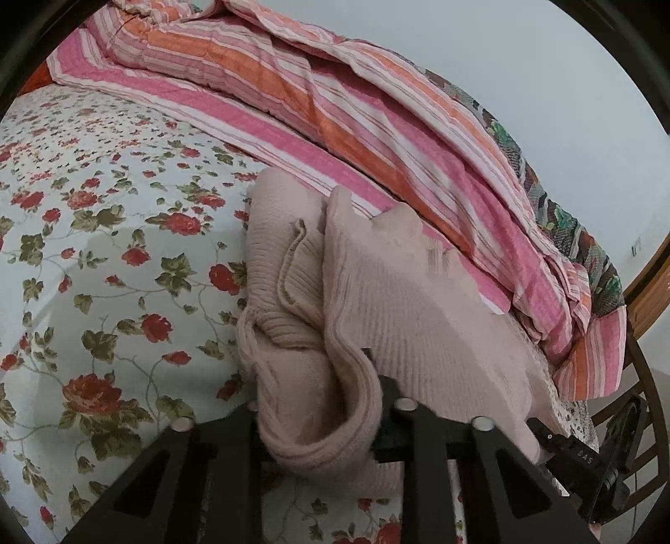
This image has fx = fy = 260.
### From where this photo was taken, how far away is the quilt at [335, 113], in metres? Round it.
0.28 m.

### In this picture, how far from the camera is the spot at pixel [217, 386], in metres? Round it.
0.09 m.

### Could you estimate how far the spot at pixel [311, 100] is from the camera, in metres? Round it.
0.27 m.

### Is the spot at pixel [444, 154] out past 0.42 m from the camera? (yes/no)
No.

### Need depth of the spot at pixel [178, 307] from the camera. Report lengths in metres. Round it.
0.10 m.

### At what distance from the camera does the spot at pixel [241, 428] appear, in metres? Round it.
0.07 m.

